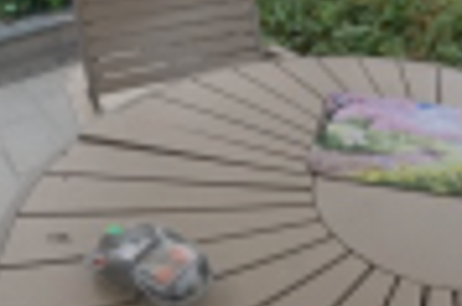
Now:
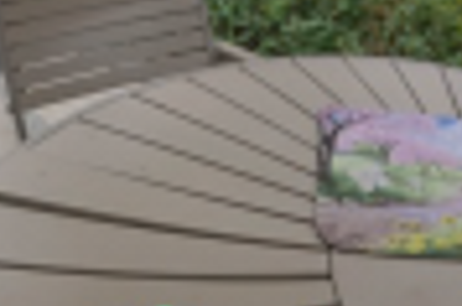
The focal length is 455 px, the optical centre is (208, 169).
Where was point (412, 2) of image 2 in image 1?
[451, 12]
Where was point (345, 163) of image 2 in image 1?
[337, 128]
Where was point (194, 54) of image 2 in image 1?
[245, 53]
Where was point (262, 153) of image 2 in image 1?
[279, 120]
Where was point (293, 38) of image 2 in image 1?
[343, 43]
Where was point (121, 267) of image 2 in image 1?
[178, 178]
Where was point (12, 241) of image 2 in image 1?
[107, 164]
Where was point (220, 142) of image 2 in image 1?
[251, 112]
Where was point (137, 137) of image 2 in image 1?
[193, 107]
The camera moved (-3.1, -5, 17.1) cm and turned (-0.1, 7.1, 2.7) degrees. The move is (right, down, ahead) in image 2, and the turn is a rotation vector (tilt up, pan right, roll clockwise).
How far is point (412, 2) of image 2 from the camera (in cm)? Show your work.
Match in image 1: (451, 12)
Lens distortion: too large to triangulate
Depth ≈ 175.7 cm
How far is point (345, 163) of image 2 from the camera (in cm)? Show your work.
Match in image 1: (337, 128)
Lens distortion: small
Corrected for the turn = (337, 128) rotated by (0.1, -7.1, -2.7) degrees = (276, 124)
Parallax in x = 276 − 345 = -69 px
Pixels from centre = 276 − 208 = 68 px
Depth = (focal length × move right − pixels from centre × move ahead) ÷ parallax = (455 × (-3.1) − 68 × 17.1) ÷ (-69) = (-1410.5 − 1162.8) ÷ (-69) = -2573.3 ÷ (-69) = 37.3 cm
